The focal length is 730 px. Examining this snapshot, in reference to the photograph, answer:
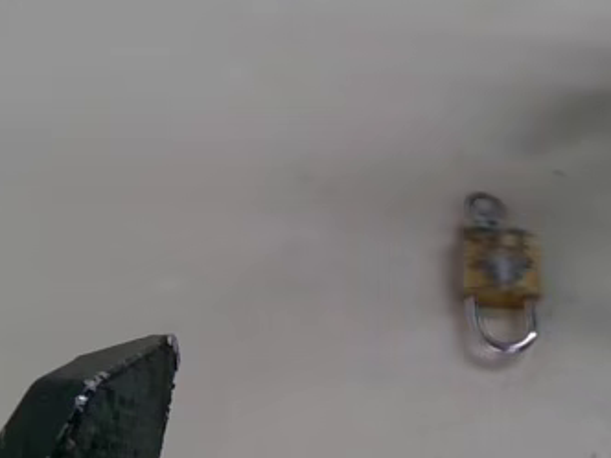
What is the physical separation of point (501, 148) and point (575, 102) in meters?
0.035

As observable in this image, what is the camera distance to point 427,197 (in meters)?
0.220

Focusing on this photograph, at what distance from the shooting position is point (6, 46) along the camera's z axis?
0.861 feet

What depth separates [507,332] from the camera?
7.60 inches

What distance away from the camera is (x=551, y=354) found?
188 millimetres

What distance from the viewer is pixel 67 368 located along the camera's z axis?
81 millimetres

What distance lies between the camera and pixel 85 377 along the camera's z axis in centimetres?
7.6

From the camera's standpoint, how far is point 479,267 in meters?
0.203

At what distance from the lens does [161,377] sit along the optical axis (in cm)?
9.6

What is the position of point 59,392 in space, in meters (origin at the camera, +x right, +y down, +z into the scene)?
(-0.025, 0.017, 0.073)

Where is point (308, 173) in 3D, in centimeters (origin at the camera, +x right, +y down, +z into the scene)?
(0.1, -1.7, 22.5)

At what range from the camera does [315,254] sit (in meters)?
0.207

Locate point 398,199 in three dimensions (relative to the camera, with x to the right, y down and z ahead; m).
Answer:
(0.028, -0.009, 0.219)
